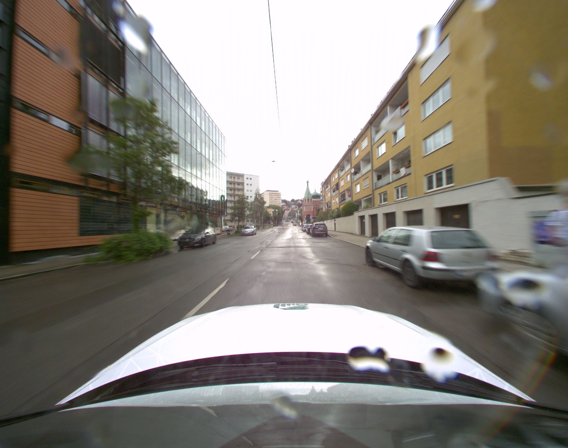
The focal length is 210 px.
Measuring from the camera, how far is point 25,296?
5241 mm

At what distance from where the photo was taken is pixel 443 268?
14.7 feet

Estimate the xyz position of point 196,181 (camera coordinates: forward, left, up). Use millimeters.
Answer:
(25090, 10772, 4815)

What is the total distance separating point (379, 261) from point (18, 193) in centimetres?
1469

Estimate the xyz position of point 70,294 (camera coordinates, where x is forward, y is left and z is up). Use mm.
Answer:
(5361, 5491, -1778)

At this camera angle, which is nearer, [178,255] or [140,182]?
[140,182]

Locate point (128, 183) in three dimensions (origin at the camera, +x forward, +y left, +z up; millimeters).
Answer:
(11110, 8333, 2032)

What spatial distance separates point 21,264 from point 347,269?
534 inches

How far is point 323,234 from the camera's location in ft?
82.4

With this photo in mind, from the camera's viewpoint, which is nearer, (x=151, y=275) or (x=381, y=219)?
(x=151, y=275)

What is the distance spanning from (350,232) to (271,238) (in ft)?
34.7

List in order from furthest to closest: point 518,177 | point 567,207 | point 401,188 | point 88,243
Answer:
1. point 401,188
2. point 88,243
3. point 518,177
4. point 567,207

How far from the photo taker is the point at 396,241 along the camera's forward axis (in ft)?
19.3

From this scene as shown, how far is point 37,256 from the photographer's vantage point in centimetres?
973

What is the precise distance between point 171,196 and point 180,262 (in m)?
4.04

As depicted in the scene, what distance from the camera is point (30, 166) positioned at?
941 cm

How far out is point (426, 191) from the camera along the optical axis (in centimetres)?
1644

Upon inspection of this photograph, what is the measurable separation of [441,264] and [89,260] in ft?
42.8

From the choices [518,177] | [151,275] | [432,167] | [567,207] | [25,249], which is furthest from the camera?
[432,167]

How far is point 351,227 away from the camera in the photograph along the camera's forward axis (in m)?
25.9

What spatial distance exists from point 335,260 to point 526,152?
469 inches

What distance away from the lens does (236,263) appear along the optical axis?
858cm

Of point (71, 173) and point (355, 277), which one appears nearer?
point (355, 277)
